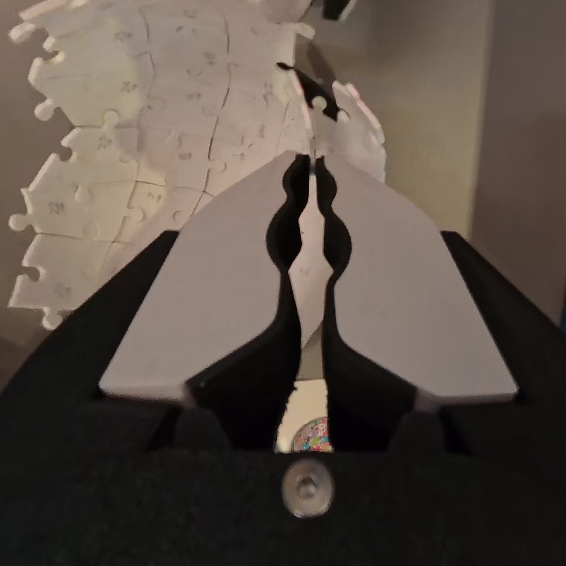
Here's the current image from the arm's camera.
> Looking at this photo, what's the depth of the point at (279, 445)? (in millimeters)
Maybe 257 mm.
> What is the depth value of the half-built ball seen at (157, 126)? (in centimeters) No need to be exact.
About 15 cm from the camera.
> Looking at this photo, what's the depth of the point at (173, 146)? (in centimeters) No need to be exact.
The camera is 16 cm from the point at (173, 146).
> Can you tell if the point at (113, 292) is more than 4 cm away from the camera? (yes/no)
yes
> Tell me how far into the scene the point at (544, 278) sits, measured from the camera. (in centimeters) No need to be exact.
Looks like 19 cm.
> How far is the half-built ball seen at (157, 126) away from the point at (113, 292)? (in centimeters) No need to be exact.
Looks like 9 cm.
